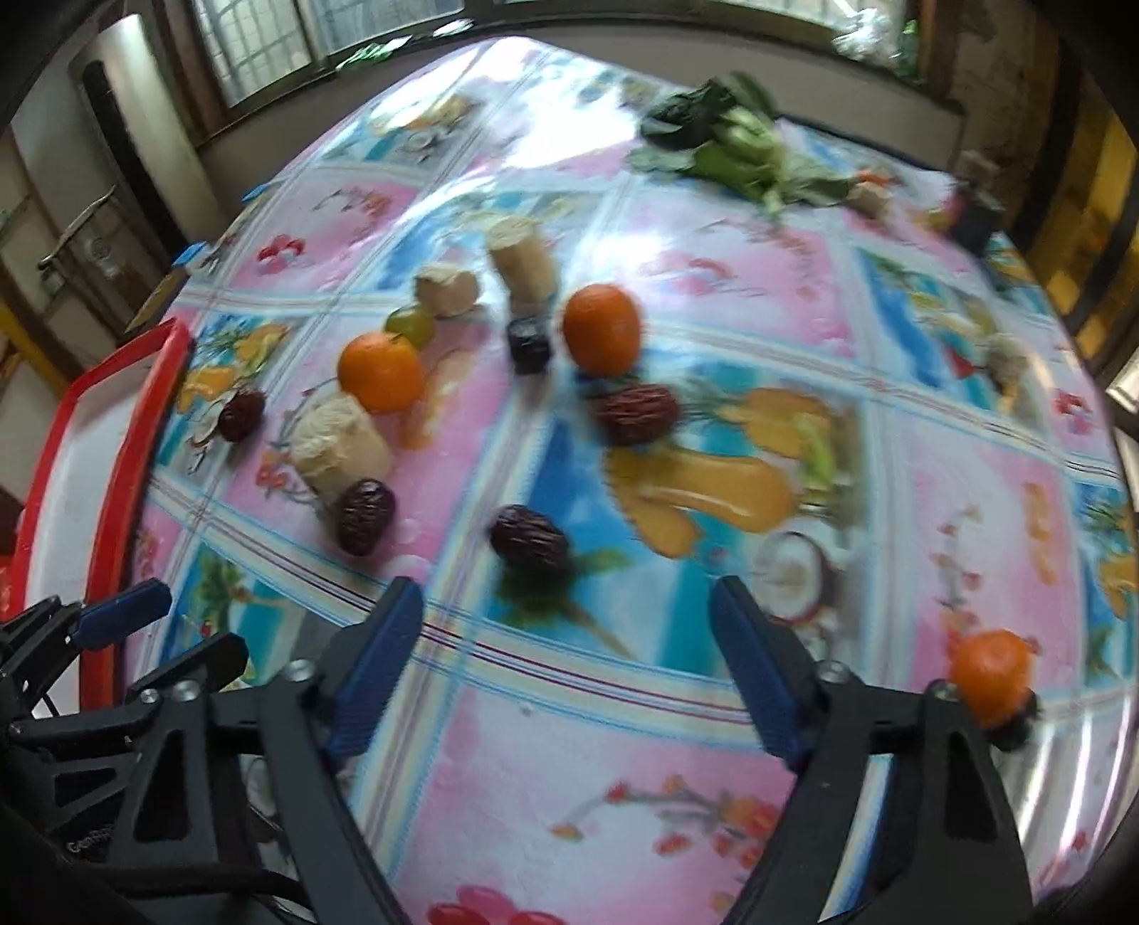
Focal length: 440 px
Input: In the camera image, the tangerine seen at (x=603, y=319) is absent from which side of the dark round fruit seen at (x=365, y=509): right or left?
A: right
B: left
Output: B: left
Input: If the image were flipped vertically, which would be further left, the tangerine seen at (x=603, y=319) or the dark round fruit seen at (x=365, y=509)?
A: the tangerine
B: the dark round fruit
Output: B: the dark round fruit
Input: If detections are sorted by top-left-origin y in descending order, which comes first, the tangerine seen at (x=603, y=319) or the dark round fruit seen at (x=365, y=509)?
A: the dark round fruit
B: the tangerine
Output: A: the dark round fruit
